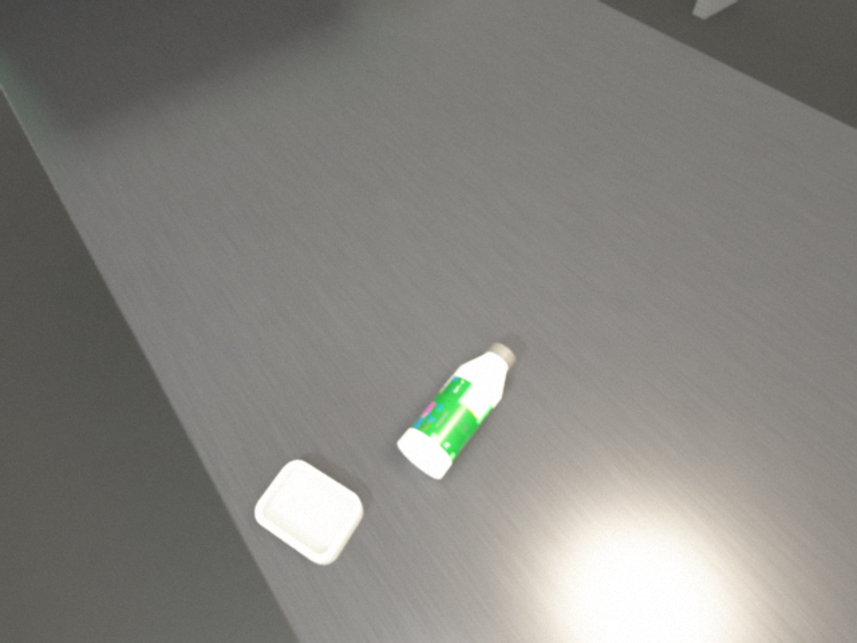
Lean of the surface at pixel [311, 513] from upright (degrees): 90
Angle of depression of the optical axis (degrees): 57
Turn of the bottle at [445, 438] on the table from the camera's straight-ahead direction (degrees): 40
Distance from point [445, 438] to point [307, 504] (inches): 6
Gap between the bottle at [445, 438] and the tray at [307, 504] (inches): 2
